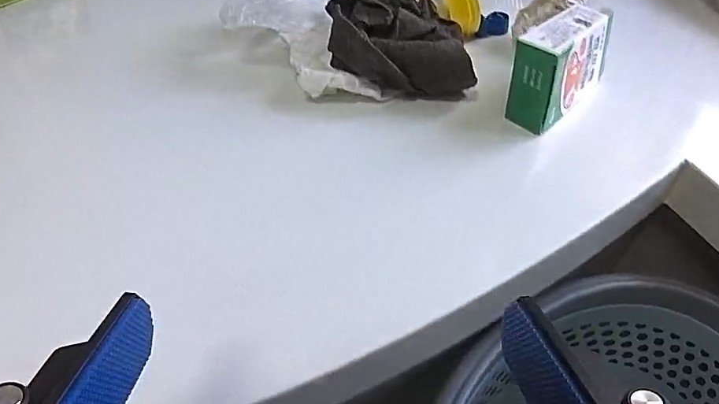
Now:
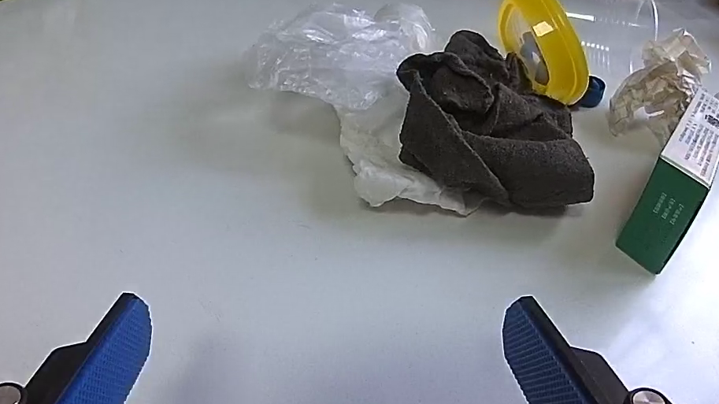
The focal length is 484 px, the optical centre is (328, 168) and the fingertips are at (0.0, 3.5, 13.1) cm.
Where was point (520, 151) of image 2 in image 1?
[411, 47]
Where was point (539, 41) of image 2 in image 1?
out of view
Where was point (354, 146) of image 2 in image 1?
[298, 61]
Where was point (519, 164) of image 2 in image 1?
[411, 55]
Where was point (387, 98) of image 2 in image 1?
[321, 27]
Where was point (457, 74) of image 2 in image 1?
[367, 4]
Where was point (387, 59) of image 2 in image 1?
[322, 3]
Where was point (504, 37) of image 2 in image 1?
out of view
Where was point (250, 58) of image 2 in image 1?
[223, 11]
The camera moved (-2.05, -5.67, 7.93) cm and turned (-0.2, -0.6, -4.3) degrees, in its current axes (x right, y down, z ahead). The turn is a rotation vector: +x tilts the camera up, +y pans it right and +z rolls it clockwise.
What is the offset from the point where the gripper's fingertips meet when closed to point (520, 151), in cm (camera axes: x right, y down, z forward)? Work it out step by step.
In image 1: (411, 47)
Lens distortion: small
Without the rotation = (411, 47) rotated by (0.2, 0.6, 4.3) degrees = (425, 52)
Disparity in y = 52 - 151 = -99 px
Pixels from centre = 52 - 168 = -116 px
Depth = (focal length · move down - pixels from centre · move ahead) / disparity = (484 · (-5.67) - (-116) · 7.93) / (-99) = (-2744.28 - (-919.88)) / (-99) = -1824.4 / (-99) = 18.4 cm
Right of the camera ≈ 7.7 cm
Down from the camera ≈ -0.7 cm
From the fingertips = (right, down, depth) - fingertips = (7.7, -0.7, 18.4) - (0.0, 3.5, 13.1) = (7.7, -4.2, 5.3) cm
Would the fingertips close on that exact spot? no
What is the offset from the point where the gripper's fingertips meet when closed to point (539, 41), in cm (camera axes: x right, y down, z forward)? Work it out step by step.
In image 1: out of view, so can't triangulate
Depth by eye ≈ 22.3 cm
Right of the camera ≈ 10.7 cm
Down from the camera ≈ -6.5 cm
From the fingertips = (right, down, depth) - fingertips = (10.7, -6.5, 22.3) - (0.0, 3.5, 13.1) = (10.7, -10.0, 9.2) cm
Would the fingertips close on that exact spot? no
